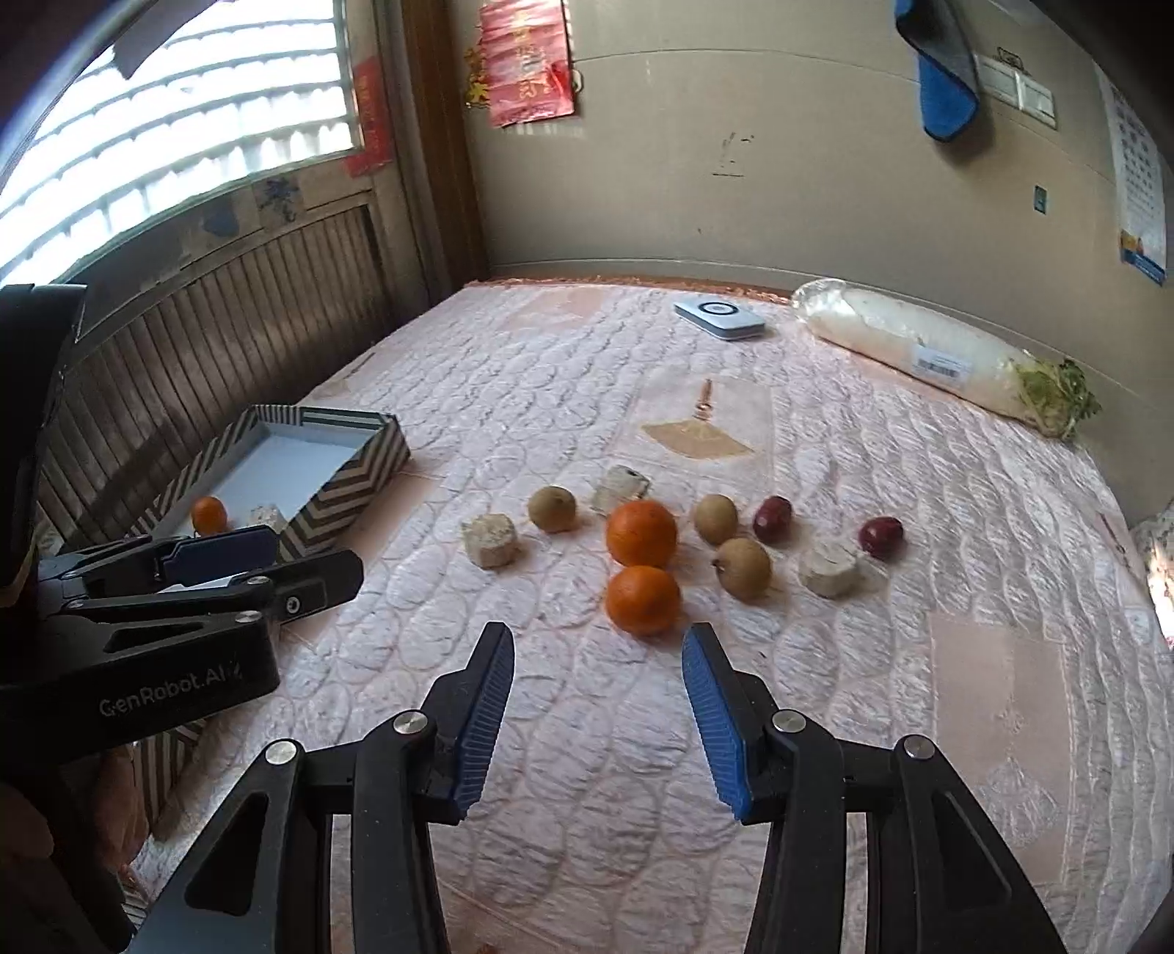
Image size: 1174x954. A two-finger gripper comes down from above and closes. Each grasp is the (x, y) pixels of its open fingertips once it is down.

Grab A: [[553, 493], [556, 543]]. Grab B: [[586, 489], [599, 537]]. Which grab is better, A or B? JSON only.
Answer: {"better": "A", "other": "slips"}

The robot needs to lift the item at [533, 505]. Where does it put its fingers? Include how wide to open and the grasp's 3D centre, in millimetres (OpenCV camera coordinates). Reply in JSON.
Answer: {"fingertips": [[555, 483], [558, 556]], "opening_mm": 56, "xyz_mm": [-18, -3, 243]}

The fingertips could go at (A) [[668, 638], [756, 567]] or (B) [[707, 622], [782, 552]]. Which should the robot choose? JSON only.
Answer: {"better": "B", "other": "blocked"}

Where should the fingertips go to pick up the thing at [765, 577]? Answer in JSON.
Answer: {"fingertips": [[707, 619], [769, 545]]}

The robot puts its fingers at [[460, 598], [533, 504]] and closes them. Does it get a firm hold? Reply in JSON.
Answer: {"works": false, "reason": "blocked"}

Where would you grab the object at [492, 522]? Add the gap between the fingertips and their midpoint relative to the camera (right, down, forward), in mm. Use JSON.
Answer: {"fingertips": [[483, 595], [507, 505]], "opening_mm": 63, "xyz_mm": [-49, 13, 233]}

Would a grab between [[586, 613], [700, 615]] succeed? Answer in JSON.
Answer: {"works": true}

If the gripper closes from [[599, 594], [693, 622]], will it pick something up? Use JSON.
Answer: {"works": true}

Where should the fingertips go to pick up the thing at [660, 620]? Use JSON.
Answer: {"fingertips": [[560, 616], [726, 608]]}

